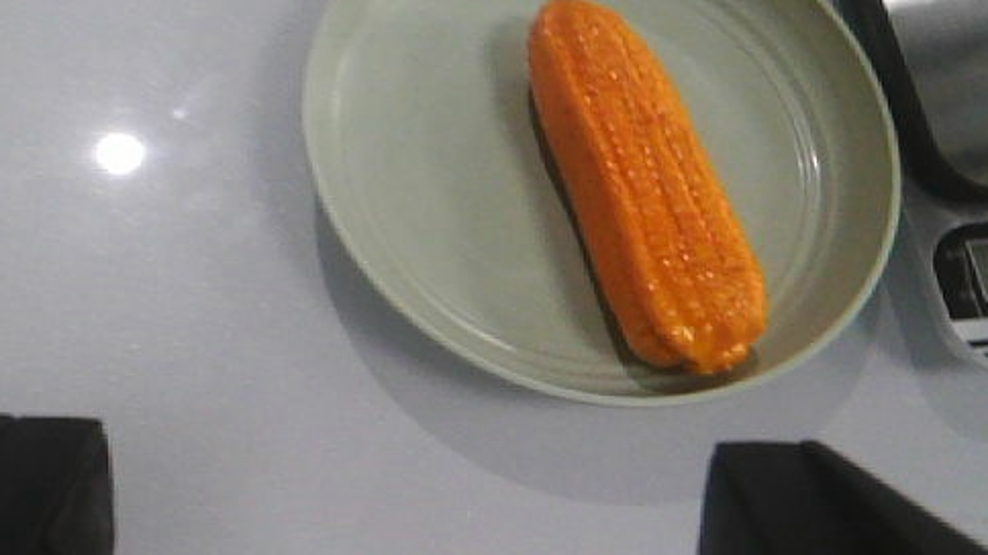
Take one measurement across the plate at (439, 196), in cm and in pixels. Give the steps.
Real span ≈ 19.4 cm
Edges: (310, 49), (889, 242)
Span in the image = √((889 - 310)² + (242 - 49)²) = 610 px
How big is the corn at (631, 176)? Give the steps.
Real span ≈ 13.2 cm
Edges: (549, 1), (723, 370)
Span in the image = √((723 - 549)² + (370 - 1)²) = 408 px
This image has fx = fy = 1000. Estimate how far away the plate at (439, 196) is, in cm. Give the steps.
Depth = focal length · real span / span in the image = 1000 · 19.4 / 610 = 31.8 cm
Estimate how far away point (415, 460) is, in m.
0.302
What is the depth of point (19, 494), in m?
0.091
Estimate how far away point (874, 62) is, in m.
0.355
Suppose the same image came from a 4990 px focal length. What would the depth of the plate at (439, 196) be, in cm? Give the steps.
Depth = focal length · real span / span in the image = 4990 · 19.4 / 610 = 158.7 cm
